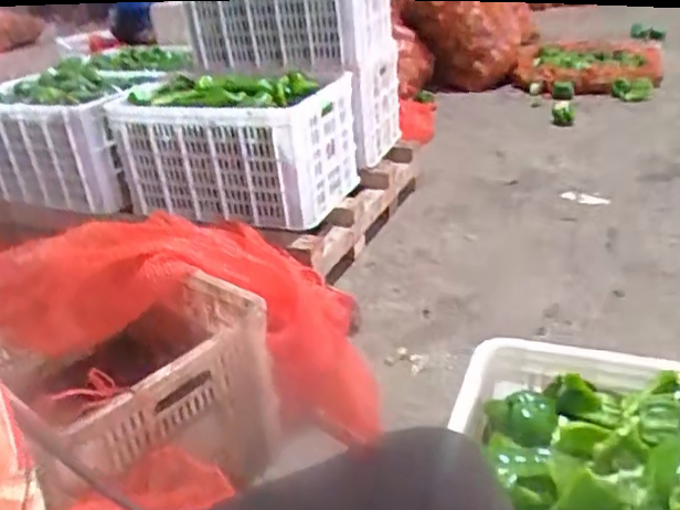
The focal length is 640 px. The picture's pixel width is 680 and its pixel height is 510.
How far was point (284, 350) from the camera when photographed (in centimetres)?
114.1

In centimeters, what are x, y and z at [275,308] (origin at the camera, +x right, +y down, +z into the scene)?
(-11.6, 9.6, 114.8)

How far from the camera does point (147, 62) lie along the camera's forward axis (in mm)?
1811

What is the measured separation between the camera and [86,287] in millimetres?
1073

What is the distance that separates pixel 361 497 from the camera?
1.617 ft

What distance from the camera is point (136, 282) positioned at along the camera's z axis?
1073 mm

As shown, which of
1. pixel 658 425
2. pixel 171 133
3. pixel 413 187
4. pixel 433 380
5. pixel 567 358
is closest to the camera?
pixel 658 425

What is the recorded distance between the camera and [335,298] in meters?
1.25

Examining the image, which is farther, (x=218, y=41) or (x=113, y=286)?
(x=218, y=41)

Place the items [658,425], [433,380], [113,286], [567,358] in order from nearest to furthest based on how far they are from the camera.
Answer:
[658,425], [567,358], [113,286], [433,380]

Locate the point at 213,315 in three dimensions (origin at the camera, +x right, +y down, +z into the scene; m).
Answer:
(-0.203, 0.097, 1.031)

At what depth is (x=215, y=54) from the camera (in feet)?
5.07

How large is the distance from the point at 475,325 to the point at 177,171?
0.73m

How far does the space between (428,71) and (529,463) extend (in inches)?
71.66

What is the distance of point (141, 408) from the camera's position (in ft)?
2.68

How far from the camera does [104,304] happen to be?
1.12 metres

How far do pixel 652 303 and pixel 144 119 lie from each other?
1157 mm

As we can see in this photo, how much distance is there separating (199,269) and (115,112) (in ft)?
1.96

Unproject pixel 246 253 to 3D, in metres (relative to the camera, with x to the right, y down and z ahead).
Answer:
(-0.168, -0.003, 1.159)

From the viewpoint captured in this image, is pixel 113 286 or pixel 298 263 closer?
pixel 113 286

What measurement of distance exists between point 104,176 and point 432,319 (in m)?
0.84

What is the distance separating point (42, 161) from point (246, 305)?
856 millimetres

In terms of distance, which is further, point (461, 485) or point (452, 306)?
point (452, 306)
